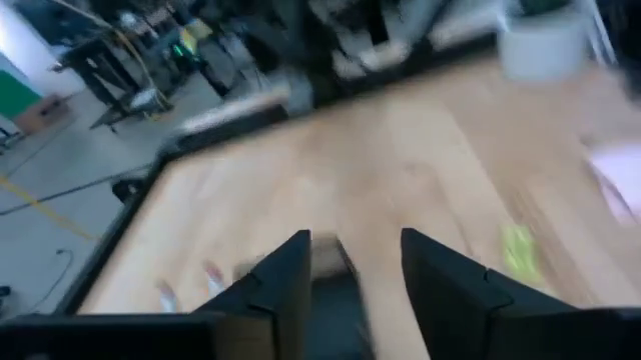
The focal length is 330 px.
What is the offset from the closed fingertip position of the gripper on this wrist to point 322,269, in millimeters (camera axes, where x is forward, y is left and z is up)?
(214, 11, -67)

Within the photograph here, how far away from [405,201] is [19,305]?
2695mm

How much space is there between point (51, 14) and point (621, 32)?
4.336m

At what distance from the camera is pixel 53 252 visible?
235.0cm

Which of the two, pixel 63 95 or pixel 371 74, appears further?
pixel 63 95

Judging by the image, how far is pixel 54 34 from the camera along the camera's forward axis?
3.205 m

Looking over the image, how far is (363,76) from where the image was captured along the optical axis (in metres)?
0.563

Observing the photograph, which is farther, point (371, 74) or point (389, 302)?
point (371, 74)

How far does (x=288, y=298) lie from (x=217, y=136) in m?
0.607

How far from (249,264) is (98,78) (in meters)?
4.265

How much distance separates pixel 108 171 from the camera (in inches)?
120.60

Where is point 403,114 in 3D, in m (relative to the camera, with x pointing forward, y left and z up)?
(0.478, -0.118, 0.102)

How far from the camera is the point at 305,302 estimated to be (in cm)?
9.1

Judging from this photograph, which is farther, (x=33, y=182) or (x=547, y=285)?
(x=33, y=182)

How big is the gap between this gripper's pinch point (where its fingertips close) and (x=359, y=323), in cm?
19.3

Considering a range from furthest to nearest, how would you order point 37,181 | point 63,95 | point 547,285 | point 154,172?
point 63,95 → point 37,181 → point 154,172 → point 547,285

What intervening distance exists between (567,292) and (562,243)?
0.142ft

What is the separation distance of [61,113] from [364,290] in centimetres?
643.5

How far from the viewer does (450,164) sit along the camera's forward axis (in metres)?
0.370

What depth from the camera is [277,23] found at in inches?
12.54

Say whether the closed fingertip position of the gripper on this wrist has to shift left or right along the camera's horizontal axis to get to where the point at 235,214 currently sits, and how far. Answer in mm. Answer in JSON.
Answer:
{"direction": "left", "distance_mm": 132}

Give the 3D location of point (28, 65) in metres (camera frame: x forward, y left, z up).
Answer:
(4.488, 4.110, 1.652)

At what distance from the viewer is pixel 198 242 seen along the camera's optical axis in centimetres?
44.1

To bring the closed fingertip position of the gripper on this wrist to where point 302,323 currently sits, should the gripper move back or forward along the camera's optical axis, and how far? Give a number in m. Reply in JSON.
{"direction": "back", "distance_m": 0.022}

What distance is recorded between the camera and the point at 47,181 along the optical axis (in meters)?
3.508

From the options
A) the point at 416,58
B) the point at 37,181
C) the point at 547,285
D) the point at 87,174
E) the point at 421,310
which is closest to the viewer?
the point at 421,310

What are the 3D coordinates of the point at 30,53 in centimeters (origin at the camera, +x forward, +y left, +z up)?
(445.7, 405.2, 180.6)
